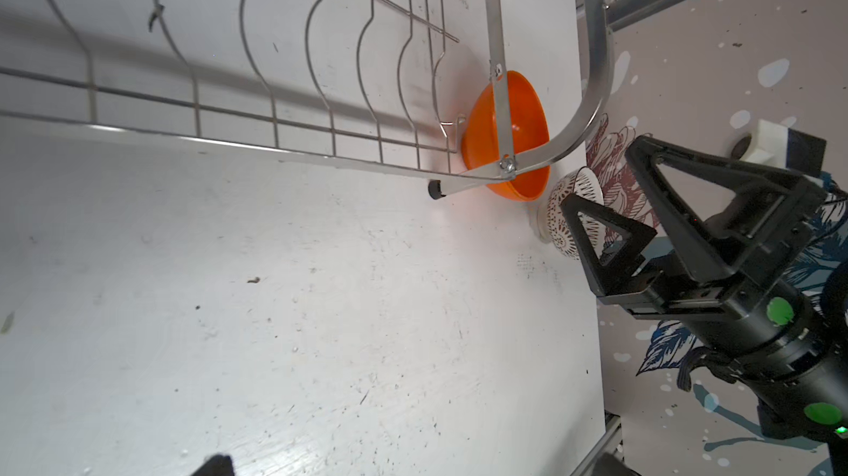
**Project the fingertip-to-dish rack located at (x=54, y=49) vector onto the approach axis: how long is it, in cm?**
11.8 cm

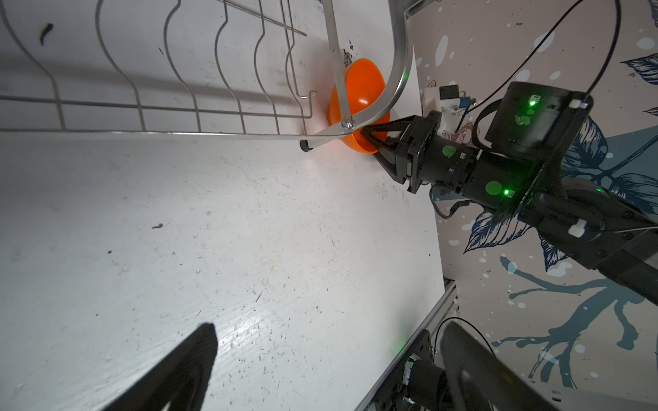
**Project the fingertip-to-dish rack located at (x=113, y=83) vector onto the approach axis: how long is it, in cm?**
13.0 cm

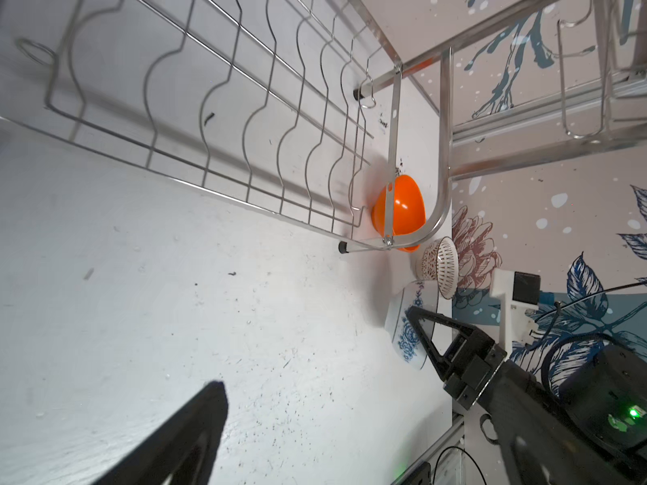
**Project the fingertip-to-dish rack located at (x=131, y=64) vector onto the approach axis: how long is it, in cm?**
18.0 cm

